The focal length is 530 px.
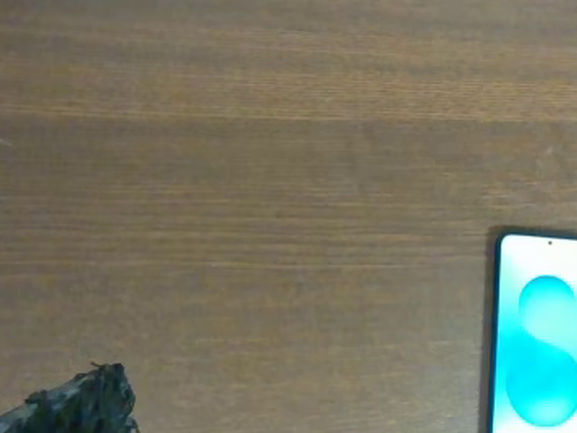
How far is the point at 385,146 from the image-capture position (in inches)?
14.59

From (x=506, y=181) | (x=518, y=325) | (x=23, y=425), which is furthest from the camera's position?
(x=506, y=181)

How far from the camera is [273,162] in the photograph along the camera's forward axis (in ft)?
1.220

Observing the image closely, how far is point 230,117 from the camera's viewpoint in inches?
14.86

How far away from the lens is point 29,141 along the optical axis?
380 millimetres

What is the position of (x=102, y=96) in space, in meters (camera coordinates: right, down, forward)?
(-0.123, -0.082, 0.383)

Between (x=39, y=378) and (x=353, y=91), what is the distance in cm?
27.8

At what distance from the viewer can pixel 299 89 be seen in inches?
14.91

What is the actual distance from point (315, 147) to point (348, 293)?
0.104 metres

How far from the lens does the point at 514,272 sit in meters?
0.345

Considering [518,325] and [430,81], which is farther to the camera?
[430,81]

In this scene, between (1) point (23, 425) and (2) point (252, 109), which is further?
(2) point (252, 109)

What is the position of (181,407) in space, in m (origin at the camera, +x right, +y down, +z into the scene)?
(-0.066, 0.122, 0.351)

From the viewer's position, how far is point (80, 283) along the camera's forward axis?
1.197 ft

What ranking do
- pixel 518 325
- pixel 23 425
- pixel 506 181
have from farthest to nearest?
pixel 506 181
pixel 518 325
pixel 23 425

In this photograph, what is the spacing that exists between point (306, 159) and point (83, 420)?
0.970ft

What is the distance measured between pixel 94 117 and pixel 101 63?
3.8cm

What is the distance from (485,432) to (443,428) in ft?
0.097

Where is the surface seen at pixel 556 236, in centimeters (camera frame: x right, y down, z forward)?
(19.5, 1.5, 35.6)

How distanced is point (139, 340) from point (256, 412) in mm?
88

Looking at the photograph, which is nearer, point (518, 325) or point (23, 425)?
point (23, 425)

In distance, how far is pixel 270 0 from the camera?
0.389 m

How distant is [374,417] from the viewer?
34.4 cm
